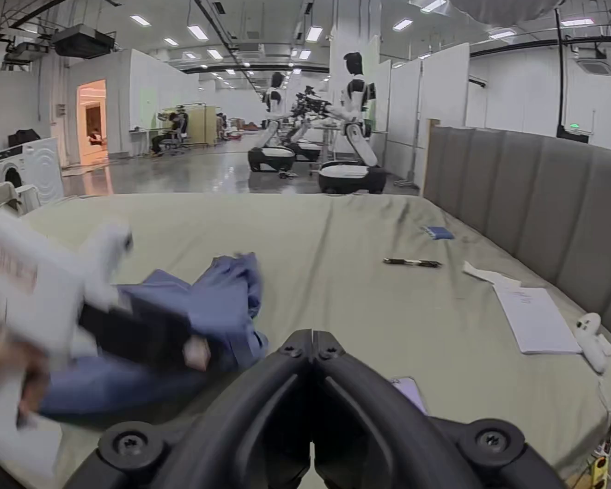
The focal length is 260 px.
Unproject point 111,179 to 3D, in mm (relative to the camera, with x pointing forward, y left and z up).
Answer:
(3832, 3519, 1103)

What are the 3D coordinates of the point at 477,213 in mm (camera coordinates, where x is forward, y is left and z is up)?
(765, -582, 97)

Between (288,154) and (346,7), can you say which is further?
(346,7)

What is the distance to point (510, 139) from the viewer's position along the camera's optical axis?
0.580m

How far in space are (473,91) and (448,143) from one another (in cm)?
1051.9

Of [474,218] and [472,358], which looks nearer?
[472,358]

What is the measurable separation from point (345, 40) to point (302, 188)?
4485mm

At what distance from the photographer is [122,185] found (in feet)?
11.417

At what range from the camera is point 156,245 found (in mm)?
619

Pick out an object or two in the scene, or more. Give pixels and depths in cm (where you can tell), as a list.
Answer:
- grey padded headboard [561,213]
- pen [410,263]: 58.8 cm
- white plush toy [593,335]
- shirt [203,301]
- notebook [534,318]

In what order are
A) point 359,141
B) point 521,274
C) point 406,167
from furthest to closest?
point 406,167, point 359,141, point 521,274

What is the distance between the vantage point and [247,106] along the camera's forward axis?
23.874 feet

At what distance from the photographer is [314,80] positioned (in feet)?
24.185

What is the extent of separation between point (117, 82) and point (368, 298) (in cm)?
811.5

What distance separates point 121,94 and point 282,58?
516.7 cm

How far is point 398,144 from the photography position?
3.617m

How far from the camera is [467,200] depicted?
0.814 metres

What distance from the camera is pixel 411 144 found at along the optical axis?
3248mm
